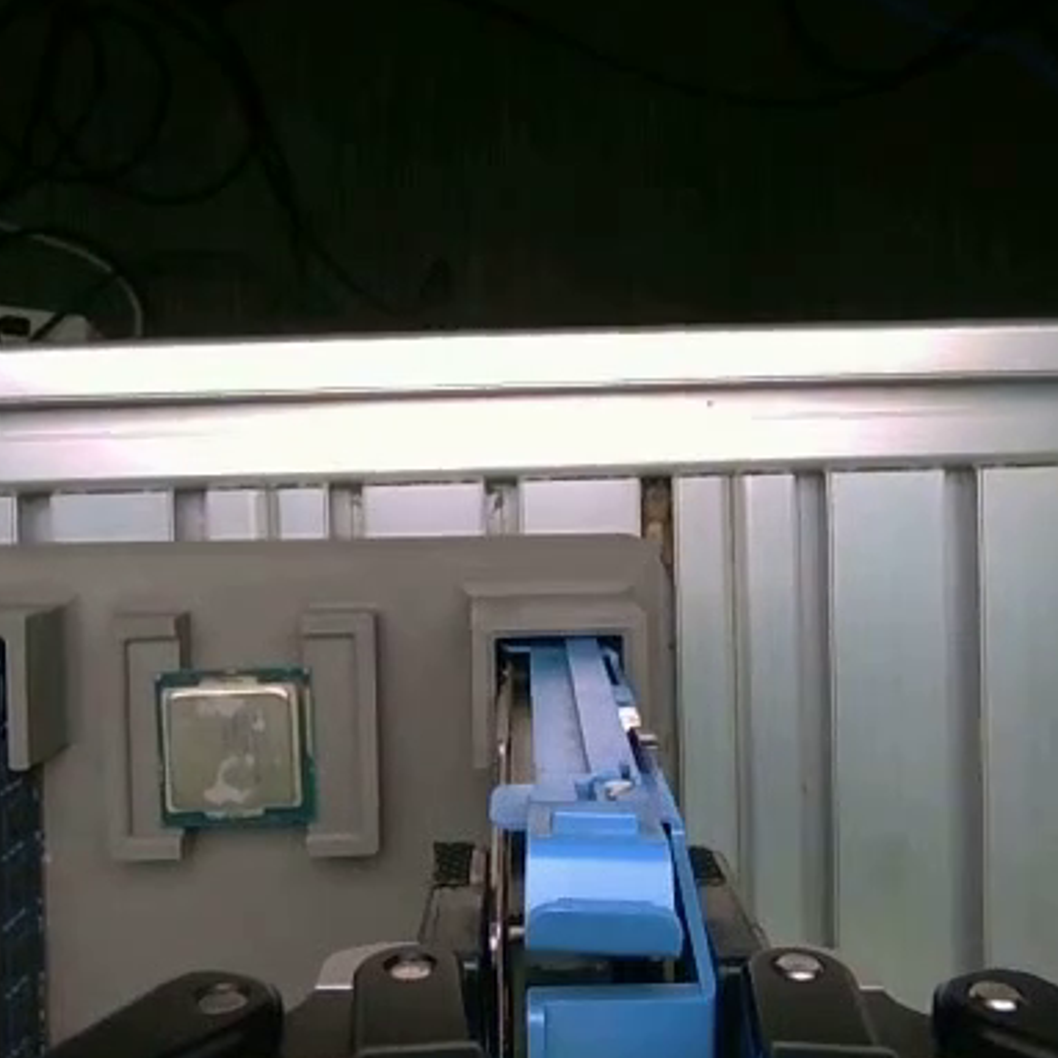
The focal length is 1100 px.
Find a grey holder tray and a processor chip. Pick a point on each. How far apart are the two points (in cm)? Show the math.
Grey holder tray: pixel (396, 578), depth ~ 27.5 cm
Processor chip: pixel (233, 747), depth ~ 26.0 cm
Difference in the image plane ~ 5.4 cm
Depth difference = 27.5 - 26.0 = 1.5 cm
Distance = sqrt(difference in the image plane**2 + depth difference**2) = sqrt(5.4**2 + 1.5**2) = 5.6 cm
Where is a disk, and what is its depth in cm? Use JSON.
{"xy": [573, 716], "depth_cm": 18.6}
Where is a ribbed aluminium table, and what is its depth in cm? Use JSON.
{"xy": [1028, 675], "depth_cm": 28.6}
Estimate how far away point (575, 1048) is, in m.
0.108
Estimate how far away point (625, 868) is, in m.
0.119
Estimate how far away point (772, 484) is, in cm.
28.4
